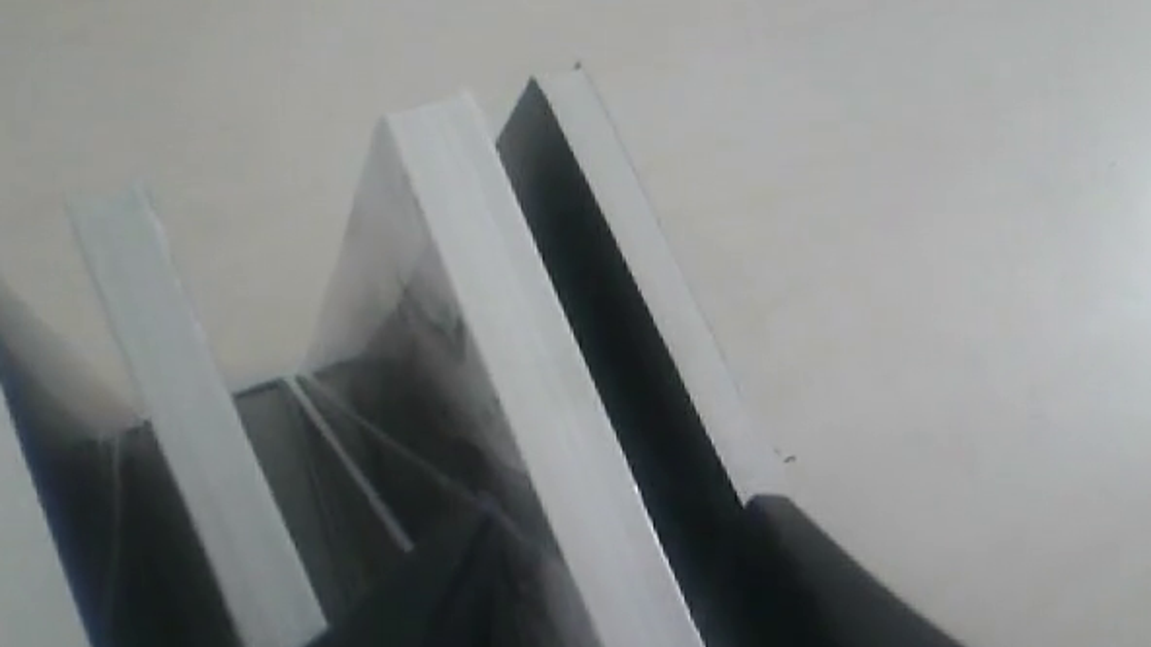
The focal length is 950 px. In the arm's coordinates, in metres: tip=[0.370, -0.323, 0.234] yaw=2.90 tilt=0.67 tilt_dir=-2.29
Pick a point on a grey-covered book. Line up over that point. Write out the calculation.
Grey-covered book: pixel (562, 517)
Where the gripper would land: (519, 602)
Gap right in the image ≈ 0.004 m
Gap up in the image ≈ 0.014 m
Image right, in the arm's axes = (cos(yaw), sin(yaw)) = (cos(2.90), sin(2.90)) = (-0.971, 0.239)
Image up, in the arm's axes = (-sin(yaw), cos(yaw)) = (-0.239, -0.971)
Move = gap right × image right + gap up × image up = 0.004 × (-0.971, 0.239) + 0.014 × (-0.239, -0.971) = (-0.007, -0.013) m
Target = tip + move = (0.370, -0.323) + (-0.007, -0.013) = (0.363, -0.336) m
Length of the move = √((-0.007)² + (-0.013)²) = 0.015 m
Lined up before the move (within 0.02 m)? 0.015 < 0.02, so yes
